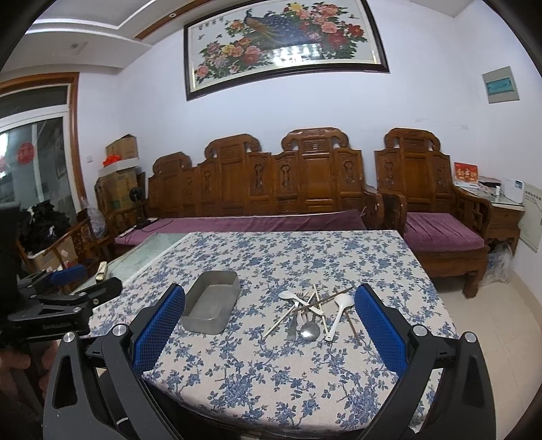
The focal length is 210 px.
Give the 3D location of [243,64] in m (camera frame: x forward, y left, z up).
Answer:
(1.382, 0.229, 1.410)

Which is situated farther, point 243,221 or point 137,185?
point 137,185

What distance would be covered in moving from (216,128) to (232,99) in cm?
30.5

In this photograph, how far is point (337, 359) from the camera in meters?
0.34

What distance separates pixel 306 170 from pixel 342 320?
1281 mm

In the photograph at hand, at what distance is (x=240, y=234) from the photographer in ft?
3.37

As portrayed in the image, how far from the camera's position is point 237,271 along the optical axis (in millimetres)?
703

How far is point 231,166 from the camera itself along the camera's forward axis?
169.9cm

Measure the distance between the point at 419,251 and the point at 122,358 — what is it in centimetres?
115.8

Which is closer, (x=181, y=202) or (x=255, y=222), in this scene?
(x=255, y=222)

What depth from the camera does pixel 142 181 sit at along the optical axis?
2.06 metres

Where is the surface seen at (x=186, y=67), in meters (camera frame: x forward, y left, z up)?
(1.486, 0.826, 1.590)

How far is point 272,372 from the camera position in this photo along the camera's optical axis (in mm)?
334

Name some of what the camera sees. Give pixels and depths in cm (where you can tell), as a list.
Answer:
- carved wooden sofa (271, 183): 162.1 cm
- framed peacock-and-peony painting (285, 44)
- blue floral tablecloth (288, 366): 34.6 cm

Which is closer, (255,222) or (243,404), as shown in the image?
(243,404)

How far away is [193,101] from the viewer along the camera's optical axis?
5.311 ft

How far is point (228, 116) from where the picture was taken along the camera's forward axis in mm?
1599

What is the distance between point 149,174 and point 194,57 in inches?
54.03
